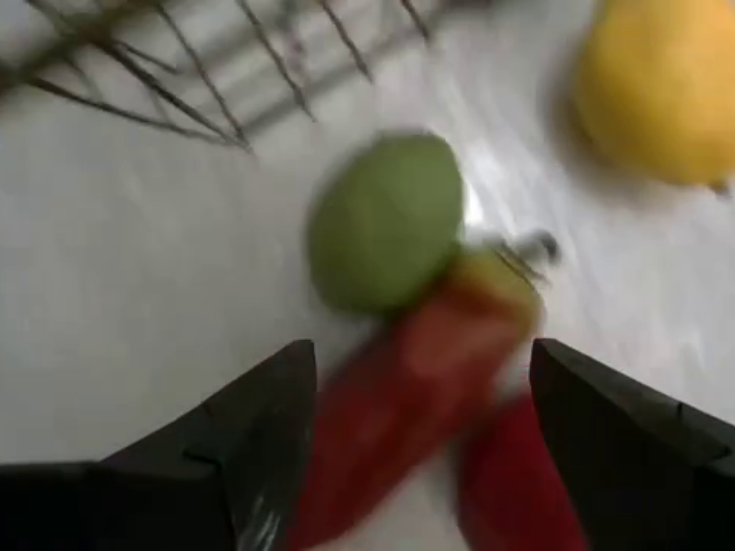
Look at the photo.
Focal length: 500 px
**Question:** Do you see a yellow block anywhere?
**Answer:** no

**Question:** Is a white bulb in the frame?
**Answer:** no

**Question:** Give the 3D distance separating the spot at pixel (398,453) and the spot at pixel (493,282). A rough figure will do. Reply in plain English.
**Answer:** Straight-line distance, the spot at pixel (398,453) to the spot at pixel (493,282): 2 inches.

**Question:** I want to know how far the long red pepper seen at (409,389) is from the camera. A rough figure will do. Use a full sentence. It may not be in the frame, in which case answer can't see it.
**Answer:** The z-distance from the camera to the long red pepper seen at (409,389) is 6 inches.

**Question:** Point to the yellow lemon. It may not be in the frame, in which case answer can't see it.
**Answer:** (676,84)

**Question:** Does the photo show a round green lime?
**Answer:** yes

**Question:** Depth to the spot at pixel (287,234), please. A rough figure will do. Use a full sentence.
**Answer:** The z-distance from the camera to the spot at pixel (287,234) is 7 inches.

